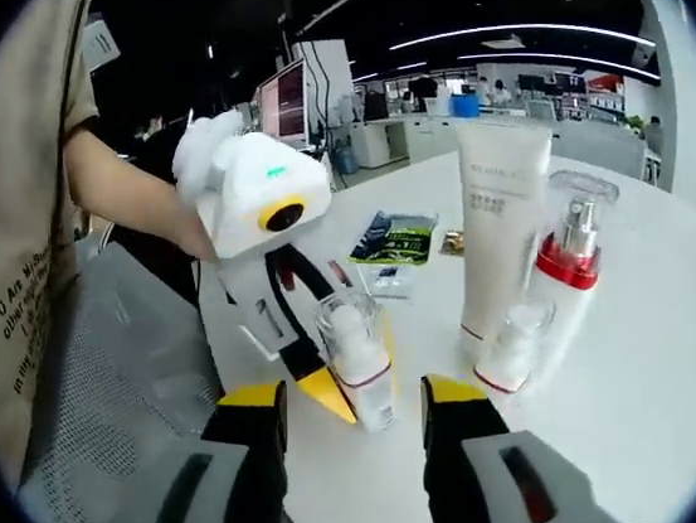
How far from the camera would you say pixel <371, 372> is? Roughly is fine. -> 12 centimetres.
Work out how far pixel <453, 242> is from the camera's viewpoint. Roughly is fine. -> 37 centimetres.
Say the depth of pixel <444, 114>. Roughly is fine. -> 237 centimetres.
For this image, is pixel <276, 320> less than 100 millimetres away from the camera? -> Nope.
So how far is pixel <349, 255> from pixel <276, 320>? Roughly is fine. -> 25 centimetres.
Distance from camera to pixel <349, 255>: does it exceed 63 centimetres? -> Nope.
